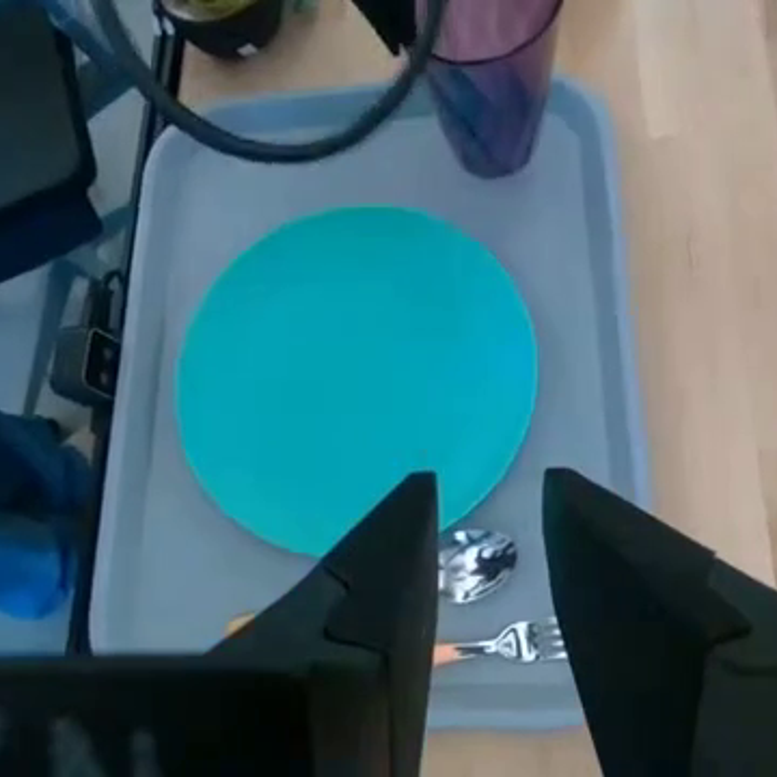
For the longest reach from an image edge to the fork at (525, 644), should the arm enter from the right or left edge?
A. right
B. left
B
For 'the gripper does not have the fork at (525, 644) on its ___ side' to be inaccurate in the camera view, which word goes in the blank, right or left?
A. left
B. right
B
